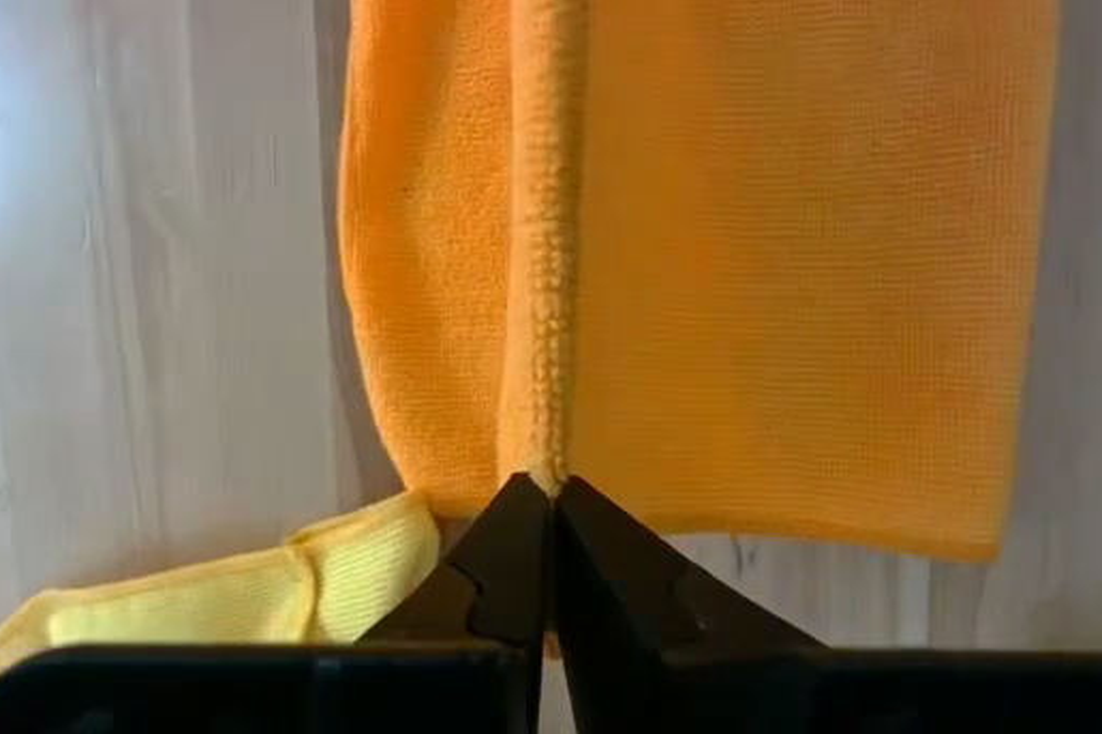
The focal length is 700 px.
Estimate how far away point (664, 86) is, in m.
0.178
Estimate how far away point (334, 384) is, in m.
0.224
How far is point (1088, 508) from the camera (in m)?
0.182
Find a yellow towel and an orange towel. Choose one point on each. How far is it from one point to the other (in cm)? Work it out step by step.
Yellow towel: at (302, 593), depth ≈ 21.5 cm
Orange towel: at (692, 193), depth ≈ 18.1 cm
Offset across the image ≈ 16.0 cm
Depth offset = 21.5 − 18.1 = 3.4 cm
Straight-line distance = √(offset across the image² + depth offset²) = √(16.0² + 3.4²) = 16.4 cm
